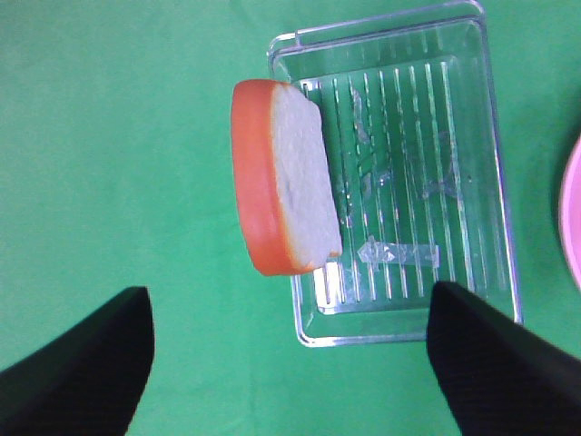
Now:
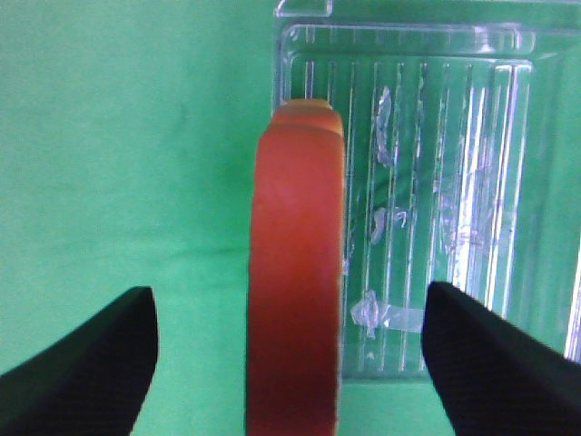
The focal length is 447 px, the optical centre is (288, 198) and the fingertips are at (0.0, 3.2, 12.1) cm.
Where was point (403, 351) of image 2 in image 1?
[404, 280]
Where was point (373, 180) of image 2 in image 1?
[359, 155]
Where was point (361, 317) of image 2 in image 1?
[367, 256]
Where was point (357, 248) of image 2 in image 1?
[356, 206]
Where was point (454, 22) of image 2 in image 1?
[387, 29]
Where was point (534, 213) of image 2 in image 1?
[485, 161]
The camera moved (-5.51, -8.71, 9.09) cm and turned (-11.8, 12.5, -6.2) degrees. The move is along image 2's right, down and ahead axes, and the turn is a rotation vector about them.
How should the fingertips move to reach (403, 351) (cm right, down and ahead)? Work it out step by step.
In image 1: (404, 280)
Lens distortion: small
Corrected for the turn = (404, 280) rotated by (11.8, -12.5, 6.2) degrees = (299, 192)
Parallax in y = 192 - 351 = -159 px
Pixels from centre = 192 - 198 = -6 px
Depth = (focal length * move down - pixels from centre * move ahead) / parallax = (447 * (-8.71) - (-6) * 9.09) / (-159) = (-3893.37 - (-54.54)) / (-159) = -3838.83 / (-159) = 24.1 cm
Right of the camera = (x - centre x) * depth / focal length = (403 - 288) * 24.1 / 447 = 6.2 cm
Down from the camera = (y - centre y) * depth / focal length = (351 - 198) * 24.1 / 447 = 8.2 cm
Offset = (right, down, depth) - fingertips = (6.2, 8.2, 24.1) - (0.0, 3.2, 12.1) = (6.2, 5.0, 12.0) cm
Between the fingers? no
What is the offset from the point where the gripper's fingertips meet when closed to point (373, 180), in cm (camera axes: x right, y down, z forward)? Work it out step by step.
In image 1: (359, 155)
Lens distortion: small
Corrected for the turn = (359, 155) rotated by (11.8, -12.5, 6.2) degrees = (271, 63)
Parallax in y = 63 - 180 = -117 px
Pixels from centre = 63 - 198 = -135 px
Depth = (focal length * move down - pixels from centre * move ahead) / parallax = (447 * (-8.71) - (-135) * 9.09) / (-117) = (-3893.37 - (-1227.15)) / (-117) = -2666.22 / (-117) = 22.8 cm
Right of the camera = (x - centre x) * depth / focal length = (373 - 288) * 22.8 / 447 = 4.3 cm
Down from the camera = (y - centre y) * depth / focal length = (180 - 198) * 22.8 / 447 = -0.9 cm
Offset = (right, down, depth) - fingertips = (4.3, -0.9, 22.8) - (0.0, 3.2, 12.1) = (4.3, -4.1, 10.7) cm
Between the fingers? no
